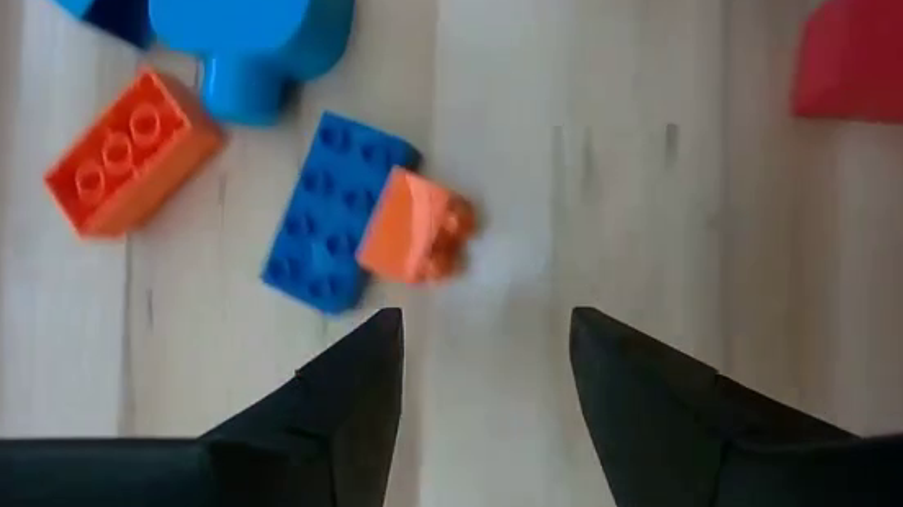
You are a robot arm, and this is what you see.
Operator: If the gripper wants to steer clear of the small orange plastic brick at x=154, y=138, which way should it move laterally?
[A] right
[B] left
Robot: [A]
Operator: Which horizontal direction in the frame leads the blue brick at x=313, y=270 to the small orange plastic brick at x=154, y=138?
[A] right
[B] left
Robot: [B]
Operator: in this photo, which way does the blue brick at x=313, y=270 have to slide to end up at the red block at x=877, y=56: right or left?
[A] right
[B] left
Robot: [A]
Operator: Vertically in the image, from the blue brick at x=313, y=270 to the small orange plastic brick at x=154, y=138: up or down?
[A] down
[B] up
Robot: [B]
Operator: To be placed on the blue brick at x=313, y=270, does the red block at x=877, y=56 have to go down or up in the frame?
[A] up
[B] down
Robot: [B]
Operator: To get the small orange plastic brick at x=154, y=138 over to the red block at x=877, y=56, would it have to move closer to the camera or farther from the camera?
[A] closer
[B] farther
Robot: [A]
